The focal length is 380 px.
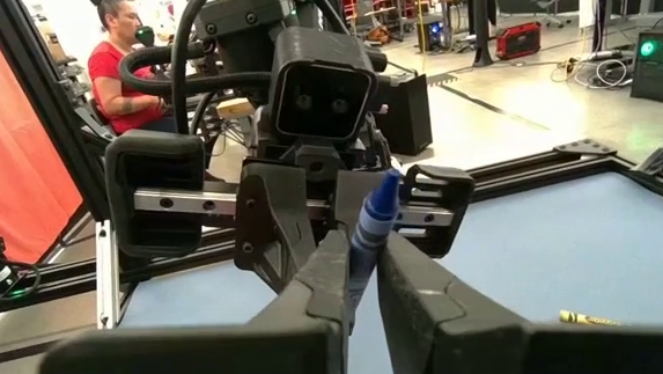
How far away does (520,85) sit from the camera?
3837 millimetres

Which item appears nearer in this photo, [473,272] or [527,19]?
[473,272]

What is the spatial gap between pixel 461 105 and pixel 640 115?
1390mm

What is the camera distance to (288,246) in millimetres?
156

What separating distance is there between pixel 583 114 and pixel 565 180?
282.8cm

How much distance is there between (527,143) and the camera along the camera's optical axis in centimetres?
260.8

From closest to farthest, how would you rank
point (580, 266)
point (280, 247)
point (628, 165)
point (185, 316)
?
point (280, 247) → point (580, 266) → point (185, 316) → point (628, 165)

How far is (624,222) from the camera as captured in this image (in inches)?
17.85

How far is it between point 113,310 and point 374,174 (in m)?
0.47

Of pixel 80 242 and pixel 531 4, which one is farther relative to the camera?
pixel 531 4

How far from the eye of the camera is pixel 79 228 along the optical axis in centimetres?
302.7

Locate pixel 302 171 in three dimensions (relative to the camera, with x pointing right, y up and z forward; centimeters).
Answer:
(-1.4, 0.7, 17.6)

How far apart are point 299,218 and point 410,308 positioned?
9.8cm

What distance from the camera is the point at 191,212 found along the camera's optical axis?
0.19 metres

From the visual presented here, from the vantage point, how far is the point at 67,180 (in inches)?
118.22

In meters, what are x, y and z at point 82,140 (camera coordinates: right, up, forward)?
(-0.325, 0.060, 0.484)

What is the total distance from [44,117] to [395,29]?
528.2 centimetres

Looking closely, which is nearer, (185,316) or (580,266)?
(580,266)

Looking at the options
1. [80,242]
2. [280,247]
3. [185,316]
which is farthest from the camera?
[80,242]

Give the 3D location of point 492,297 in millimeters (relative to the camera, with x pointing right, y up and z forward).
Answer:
(167, -115, 395)

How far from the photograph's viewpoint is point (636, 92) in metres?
2.96

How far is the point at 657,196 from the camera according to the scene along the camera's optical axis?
19.08 inches

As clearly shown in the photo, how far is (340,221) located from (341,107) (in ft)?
0.20
